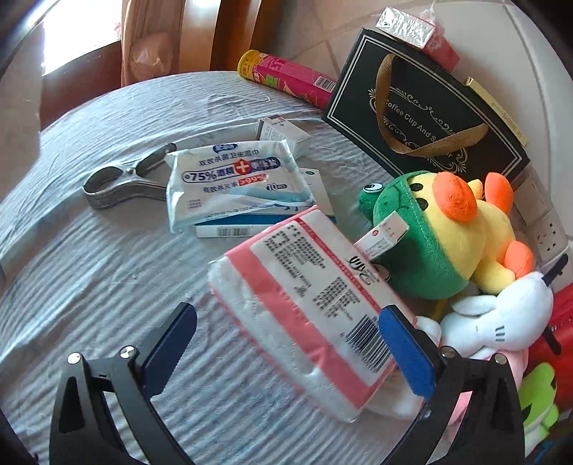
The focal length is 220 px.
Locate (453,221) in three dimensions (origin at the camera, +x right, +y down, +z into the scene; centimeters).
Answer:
(12.3, -1.6, 12.7)

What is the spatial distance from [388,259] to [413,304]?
7.2cm

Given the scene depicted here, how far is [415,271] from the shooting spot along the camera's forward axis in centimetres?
14.3

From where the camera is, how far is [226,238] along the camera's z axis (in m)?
0.177

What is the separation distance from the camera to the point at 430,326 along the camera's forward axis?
13.2 centimetres

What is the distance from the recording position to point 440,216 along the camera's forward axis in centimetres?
13.2

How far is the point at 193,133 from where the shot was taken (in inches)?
9.16

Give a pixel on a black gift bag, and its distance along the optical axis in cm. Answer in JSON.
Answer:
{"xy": [426, 114], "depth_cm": 19.8}

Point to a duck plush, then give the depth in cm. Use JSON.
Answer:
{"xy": [448, 232], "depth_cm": 12.8}

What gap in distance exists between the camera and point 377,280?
12.9 cm

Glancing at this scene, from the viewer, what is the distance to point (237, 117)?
0.272m

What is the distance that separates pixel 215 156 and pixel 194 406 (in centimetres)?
19.0

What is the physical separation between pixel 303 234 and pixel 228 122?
0.220m

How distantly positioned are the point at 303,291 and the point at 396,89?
279 millimetres

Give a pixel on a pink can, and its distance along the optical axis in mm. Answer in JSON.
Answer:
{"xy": [287, 77], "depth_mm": 307}

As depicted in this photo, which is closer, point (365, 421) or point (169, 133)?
point (365, 421)

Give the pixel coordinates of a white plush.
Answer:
(501,318)

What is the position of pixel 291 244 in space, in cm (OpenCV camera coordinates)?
(0.3, 0.1, 12.9)

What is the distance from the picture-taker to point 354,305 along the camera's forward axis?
0.383 ft

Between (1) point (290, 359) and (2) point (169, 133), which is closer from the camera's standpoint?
(1) point (290, 359)

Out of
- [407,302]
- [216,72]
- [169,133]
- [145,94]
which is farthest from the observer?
[216,72]
